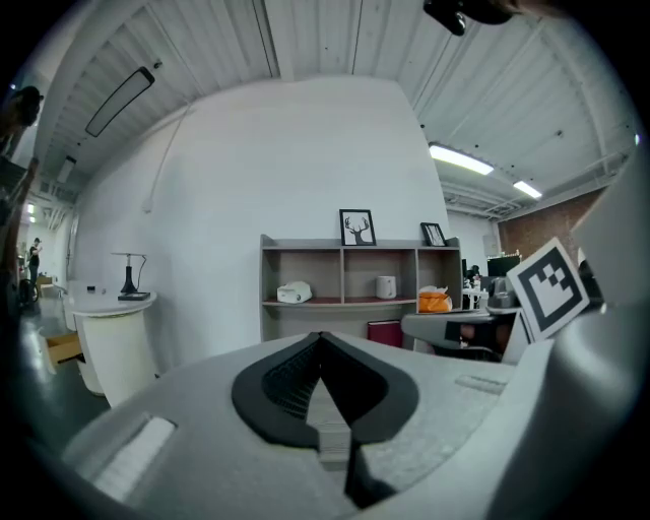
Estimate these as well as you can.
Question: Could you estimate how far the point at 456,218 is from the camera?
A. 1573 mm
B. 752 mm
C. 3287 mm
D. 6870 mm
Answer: C

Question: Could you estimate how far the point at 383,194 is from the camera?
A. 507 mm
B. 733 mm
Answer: B

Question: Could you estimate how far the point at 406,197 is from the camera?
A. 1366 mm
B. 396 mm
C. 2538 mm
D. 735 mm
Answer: D

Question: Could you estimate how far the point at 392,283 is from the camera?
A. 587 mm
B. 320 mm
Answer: A

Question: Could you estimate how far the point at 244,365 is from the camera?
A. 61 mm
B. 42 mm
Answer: A

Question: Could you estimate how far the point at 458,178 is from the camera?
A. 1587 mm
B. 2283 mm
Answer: B

